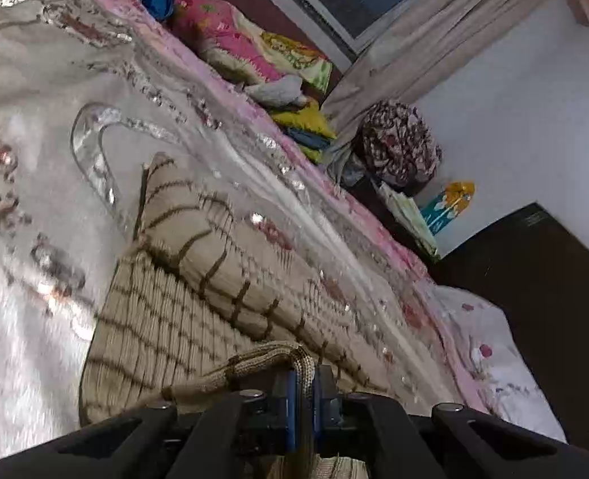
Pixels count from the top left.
the point at (50, 352) depth value ... 18 centimeters
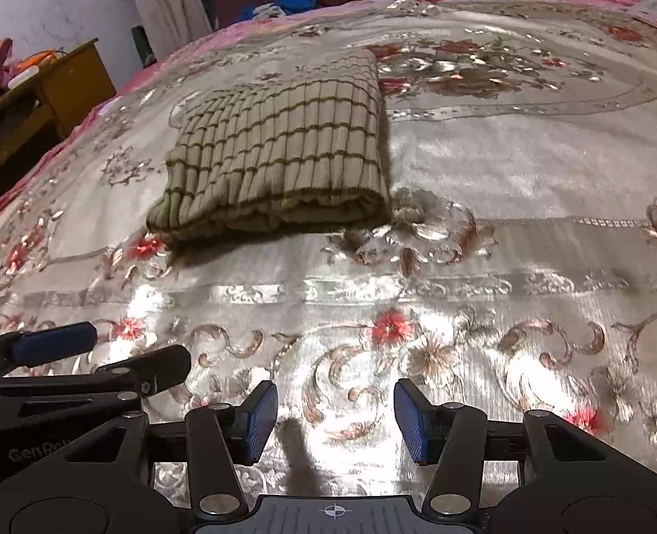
the point at (584, 206) depth value ... 22 centimeters
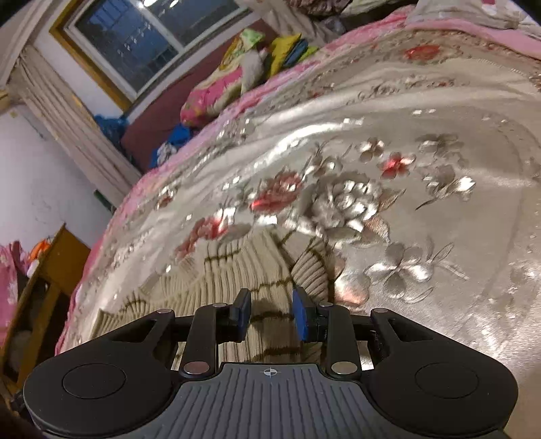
the point at (268, 18) depth value ... 132 centimeters
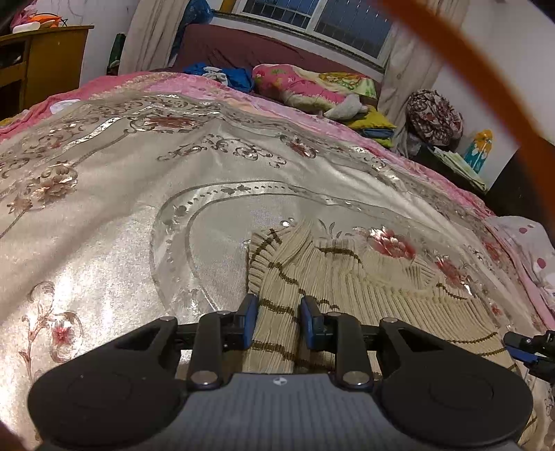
the point at (158, 103) depth value ... 51 centimeters
